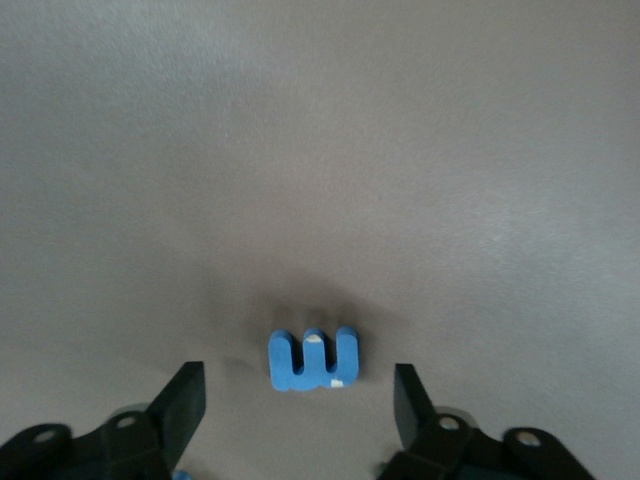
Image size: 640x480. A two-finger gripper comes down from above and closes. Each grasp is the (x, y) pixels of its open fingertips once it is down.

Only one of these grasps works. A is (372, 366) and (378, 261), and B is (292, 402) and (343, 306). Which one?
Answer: B

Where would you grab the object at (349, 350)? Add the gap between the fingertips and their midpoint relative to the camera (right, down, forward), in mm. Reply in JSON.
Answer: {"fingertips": [[311, 304], [317, 404]], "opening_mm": 46, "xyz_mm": [-4, 47, 163]}

